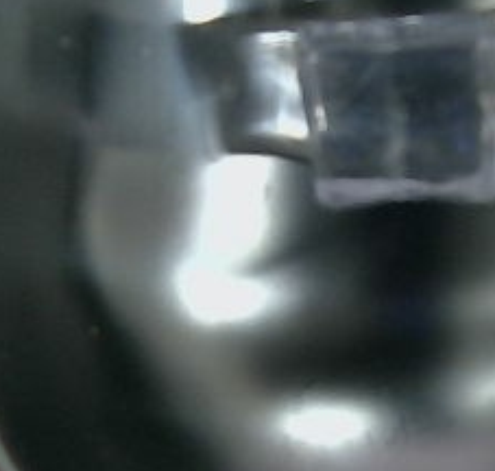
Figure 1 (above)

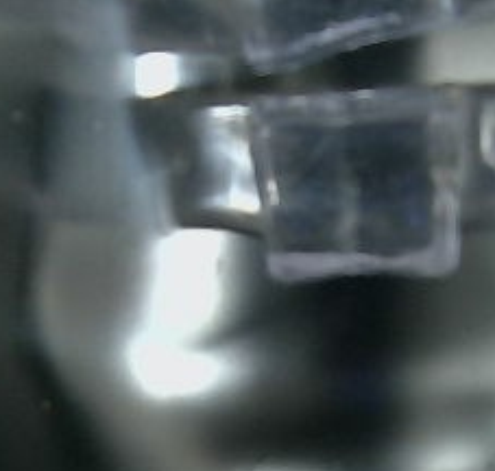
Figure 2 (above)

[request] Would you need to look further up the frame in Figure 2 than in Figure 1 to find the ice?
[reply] no
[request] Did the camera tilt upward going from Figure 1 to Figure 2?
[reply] yes
